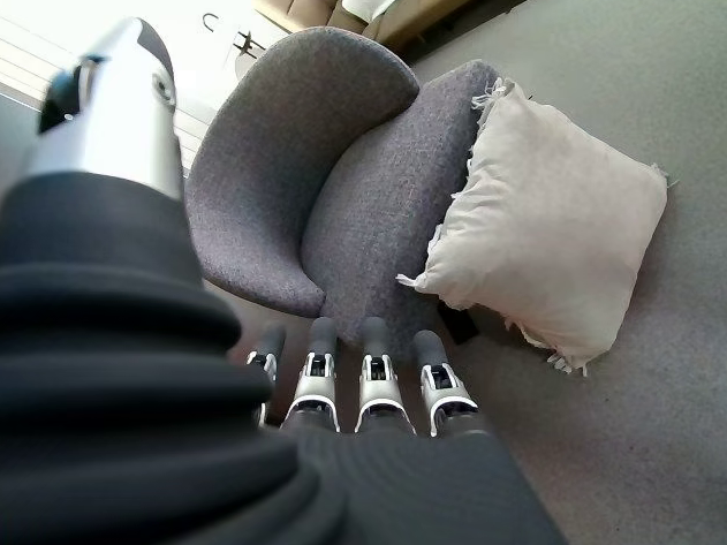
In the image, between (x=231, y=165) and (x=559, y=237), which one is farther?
(x=231, y=165)

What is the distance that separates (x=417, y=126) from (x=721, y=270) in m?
0.577

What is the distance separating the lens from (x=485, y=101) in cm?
69.6

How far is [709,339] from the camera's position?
2.099 feet

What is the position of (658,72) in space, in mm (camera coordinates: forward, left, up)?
(863, -661, 455)

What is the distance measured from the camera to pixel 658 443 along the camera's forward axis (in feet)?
2.114

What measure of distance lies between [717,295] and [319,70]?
35.45 inches

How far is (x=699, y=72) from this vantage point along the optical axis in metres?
0.794

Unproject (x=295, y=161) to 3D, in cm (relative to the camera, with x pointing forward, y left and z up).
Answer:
(111.2, 21.9, 35.2)

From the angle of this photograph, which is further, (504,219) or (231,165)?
(231,165)

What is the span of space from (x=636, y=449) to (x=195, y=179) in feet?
3.868

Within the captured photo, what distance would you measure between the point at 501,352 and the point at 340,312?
1.356ft

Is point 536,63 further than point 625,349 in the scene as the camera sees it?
Yes

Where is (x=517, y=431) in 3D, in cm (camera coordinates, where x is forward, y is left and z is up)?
(81.7, -31.7, -32.9)

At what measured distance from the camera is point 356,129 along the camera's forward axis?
101.4 cm

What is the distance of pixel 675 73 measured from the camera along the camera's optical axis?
831mm

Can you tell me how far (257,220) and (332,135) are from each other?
34.3 cm

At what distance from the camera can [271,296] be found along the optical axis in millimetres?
777

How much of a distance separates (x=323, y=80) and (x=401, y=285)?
587 millimetres

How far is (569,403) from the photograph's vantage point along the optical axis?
76.1 centimetres

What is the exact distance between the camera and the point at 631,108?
2.884 feet
